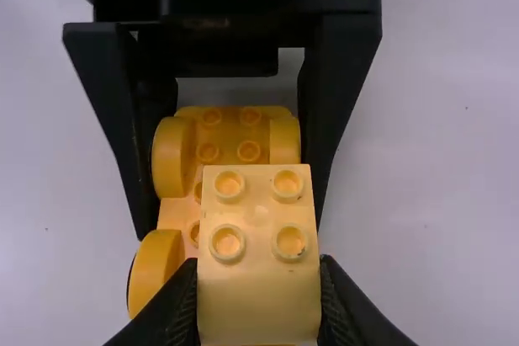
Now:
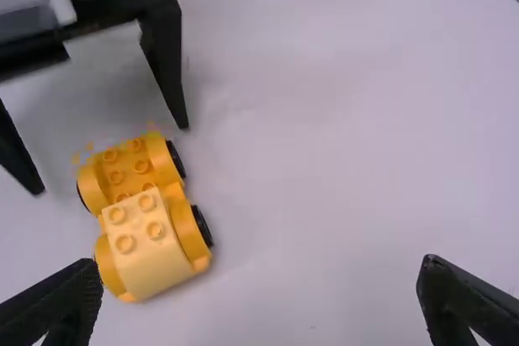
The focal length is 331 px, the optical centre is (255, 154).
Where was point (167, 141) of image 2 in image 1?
moved
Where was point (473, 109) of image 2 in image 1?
out of view
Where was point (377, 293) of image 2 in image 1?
out of view
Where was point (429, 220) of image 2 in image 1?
out of view
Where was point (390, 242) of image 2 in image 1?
out of view
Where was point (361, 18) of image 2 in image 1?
out of view
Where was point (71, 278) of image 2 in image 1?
on the gripper
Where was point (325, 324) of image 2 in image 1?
out of view
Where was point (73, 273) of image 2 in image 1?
on the gripper
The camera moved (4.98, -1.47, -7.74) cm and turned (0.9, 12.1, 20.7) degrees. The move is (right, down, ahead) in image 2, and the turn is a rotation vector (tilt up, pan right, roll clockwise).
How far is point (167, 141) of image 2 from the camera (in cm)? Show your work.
In image 1: it moved, so can't triangulate
Depth ≈ 20.8 cm
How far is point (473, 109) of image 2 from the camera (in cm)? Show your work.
In image 1: out of view, so can't triangulate
Depth ≈ 24.0 cm
